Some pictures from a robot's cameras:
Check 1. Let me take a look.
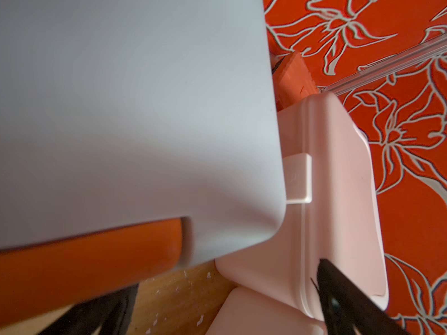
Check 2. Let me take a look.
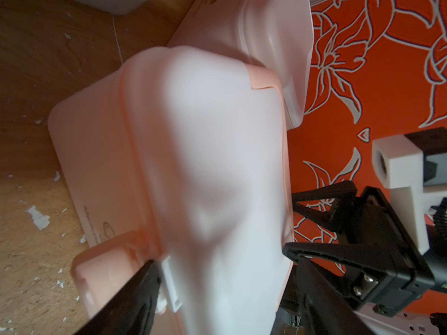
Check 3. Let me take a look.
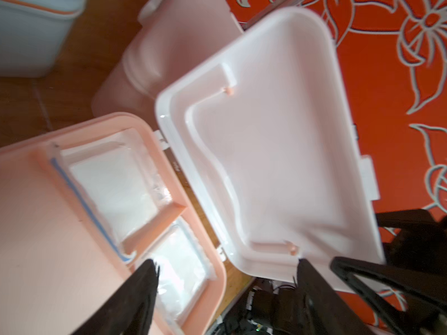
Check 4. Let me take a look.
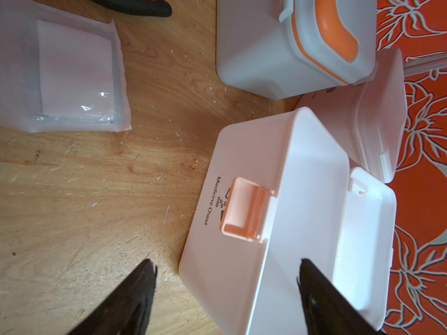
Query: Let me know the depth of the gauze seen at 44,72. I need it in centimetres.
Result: Approx. 16cm
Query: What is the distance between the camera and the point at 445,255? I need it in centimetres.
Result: Approx. 55cm
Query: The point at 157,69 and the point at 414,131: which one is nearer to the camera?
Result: The point at 157,69
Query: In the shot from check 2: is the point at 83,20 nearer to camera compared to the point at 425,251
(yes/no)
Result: No
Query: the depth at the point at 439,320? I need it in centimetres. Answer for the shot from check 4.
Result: Approx. 55cm
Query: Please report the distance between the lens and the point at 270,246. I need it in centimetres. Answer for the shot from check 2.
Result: Approx. 16cm
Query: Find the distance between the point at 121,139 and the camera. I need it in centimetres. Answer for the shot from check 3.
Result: Approx. 18cm
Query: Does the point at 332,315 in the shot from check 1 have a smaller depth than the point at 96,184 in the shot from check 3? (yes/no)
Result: Yes
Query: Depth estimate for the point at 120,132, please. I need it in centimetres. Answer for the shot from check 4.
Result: Approx. 20cm
